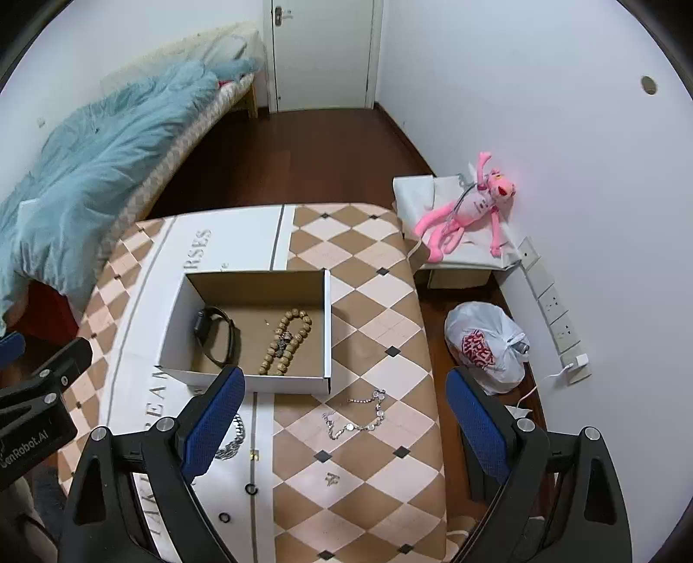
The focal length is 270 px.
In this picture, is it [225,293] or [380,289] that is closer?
[225,293]

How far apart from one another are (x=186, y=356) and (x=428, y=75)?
154.1 centimetres

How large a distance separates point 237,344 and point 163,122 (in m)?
0.801

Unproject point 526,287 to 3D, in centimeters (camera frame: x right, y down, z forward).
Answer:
(55.8, -2.2, 68.4)

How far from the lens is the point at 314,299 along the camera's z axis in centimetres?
32.9

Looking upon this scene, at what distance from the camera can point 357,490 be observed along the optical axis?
0.729 ft

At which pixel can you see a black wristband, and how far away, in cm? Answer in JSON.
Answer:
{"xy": [217, 336], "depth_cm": 31.1}

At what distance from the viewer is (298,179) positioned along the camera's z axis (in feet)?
4.179

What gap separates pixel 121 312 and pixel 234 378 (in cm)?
38.6

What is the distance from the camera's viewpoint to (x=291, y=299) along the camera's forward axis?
32.9 centimetres

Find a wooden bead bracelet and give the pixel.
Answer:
[286,340]

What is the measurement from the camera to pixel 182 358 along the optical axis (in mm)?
265

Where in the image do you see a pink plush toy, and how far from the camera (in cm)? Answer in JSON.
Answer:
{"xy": [470, 208], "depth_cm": 75.3}

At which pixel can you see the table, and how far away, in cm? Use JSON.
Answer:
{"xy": [368, 303], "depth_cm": 34.9}

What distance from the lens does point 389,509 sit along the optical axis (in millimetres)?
210

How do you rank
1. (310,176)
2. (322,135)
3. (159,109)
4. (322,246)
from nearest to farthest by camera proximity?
1. (322,246)
2. (159,109)
3. (310,176)
4. (322,135)

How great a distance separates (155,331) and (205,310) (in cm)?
10.5

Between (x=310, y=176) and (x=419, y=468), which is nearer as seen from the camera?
(x=419, y=468)

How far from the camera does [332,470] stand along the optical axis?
23.5cm

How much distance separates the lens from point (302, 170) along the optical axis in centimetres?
132.7

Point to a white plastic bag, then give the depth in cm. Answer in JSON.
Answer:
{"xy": [485, 342], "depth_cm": 59.4}

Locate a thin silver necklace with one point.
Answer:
(350, 426)

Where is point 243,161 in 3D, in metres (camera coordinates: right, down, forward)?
(-0.614, -0.809, 1.393)
